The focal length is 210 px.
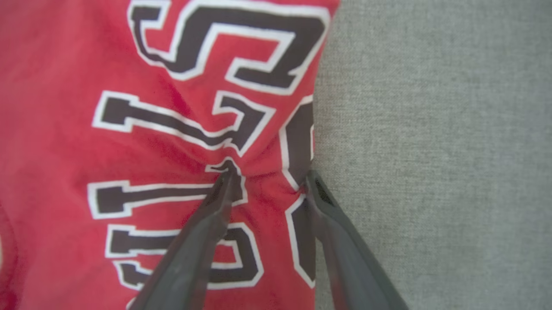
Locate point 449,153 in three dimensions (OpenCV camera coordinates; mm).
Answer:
(78, -8, 94)

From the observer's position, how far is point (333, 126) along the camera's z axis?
0.10 metres

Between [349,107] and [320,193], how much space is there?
0.136ft

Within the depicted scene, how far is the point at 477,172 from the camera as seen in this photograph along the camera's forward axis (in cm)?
9.4

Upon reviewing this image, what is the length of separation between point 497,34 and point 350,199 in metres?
0.10

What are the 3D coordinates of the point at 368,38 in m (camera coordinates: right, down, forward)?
(0.042, -0.060, 0.095)

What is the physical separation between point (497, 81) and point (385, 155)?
6.0 cm

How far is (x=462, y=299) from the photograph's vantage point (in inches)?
3.86

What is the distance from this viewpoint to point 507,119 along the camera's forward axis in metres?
0.09

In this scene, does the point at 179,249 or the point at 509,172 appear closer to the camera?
the point at 179,249

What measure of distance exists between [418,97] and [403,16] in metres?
0.04

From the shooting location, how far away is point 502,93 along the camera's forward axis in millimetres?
91

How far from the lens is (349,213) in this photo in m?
0.10

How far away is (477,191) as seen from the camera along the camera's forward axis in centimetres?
9.4

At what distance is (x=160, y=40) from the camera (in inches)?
2.73

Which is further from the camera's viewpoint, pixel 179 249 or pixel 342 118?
pixel 342 118

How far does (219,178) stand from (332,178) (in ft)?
0.17

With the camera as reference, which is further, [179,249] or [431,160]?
[431,160]

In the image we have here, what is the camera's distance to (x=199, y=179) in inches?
3.83

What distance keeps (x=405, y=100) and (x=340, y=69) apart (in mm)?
32

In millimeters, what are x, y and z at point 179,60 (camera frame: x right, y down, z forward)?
(-33, -37, 71)
